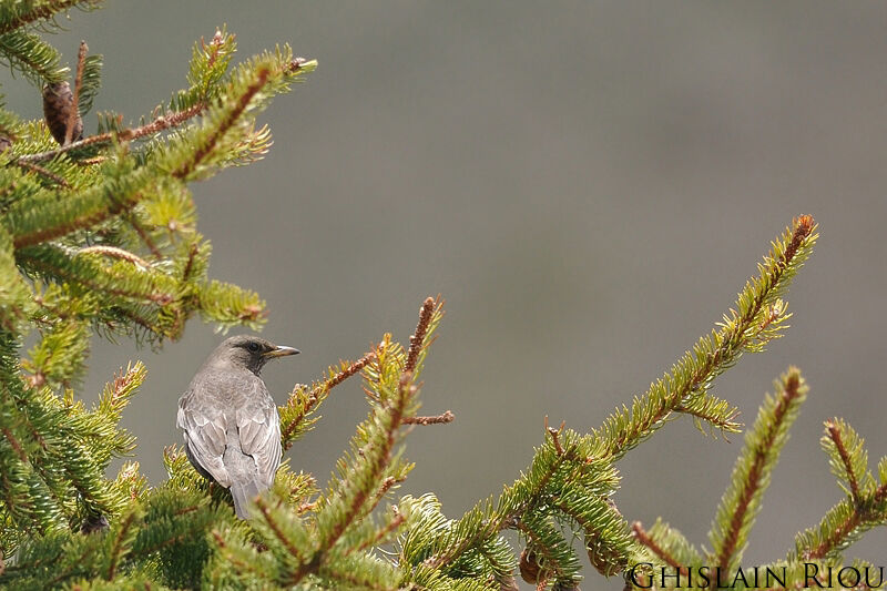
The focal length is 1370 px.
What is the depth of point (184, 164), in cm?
76.1
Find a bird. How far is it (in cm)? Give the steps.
Pixel: (233, 419)
Edges: (233, 337), (240, 517)
Apparent size = √((240 - 233)² + (517 - 337)²) = 180 px
True size ≈ 17.1 cm
Distance from the camera = focal length × true size / apparent size = 1370 × 17.1 / 180 = 130.2 cm
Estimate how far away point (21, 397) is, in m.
0.868
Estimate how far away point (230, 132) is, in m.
0.757
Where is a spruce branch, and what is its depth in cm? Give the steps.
Pixel: (721, 342)
Edges: (612, 455), (816, 235)
Apparent size = √((816 - 612)² + (455 - 235)²) = 300 px
True size ≈ 21.6 cm
Distance from the camera = focal length × true size / apparent size = 1370 × 21.6 / 300 = 98.6 cm
